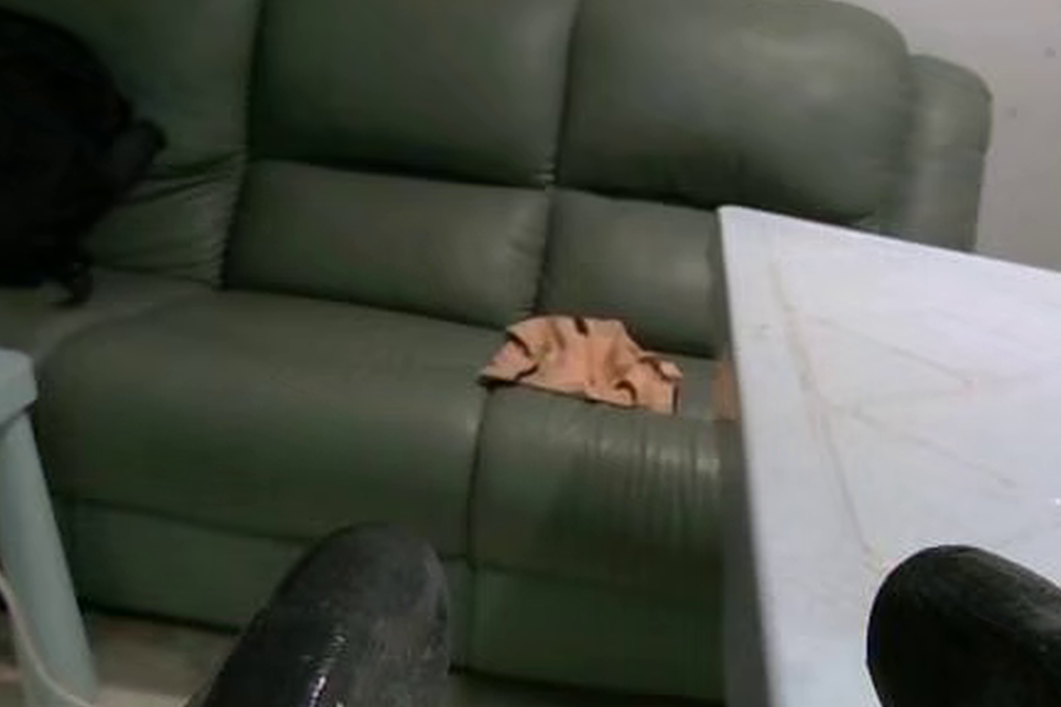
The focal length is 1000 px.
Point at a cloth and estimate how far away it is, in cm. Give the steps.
Location: (578, 359)
Endpoints: (502, 344), (682, 374)
Size in pixels = √((682 − 502)² + (374 − 344)²) = 182 px
Actual size ≈ 23.5 cm
Depth = focal length × actual size / size in pixels = 1000 × 23.5 / 182 = 129.1 cm
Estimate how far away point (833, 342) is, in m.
0.566
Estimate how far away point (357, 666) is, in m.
0.073
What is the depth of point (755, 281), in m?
0.661
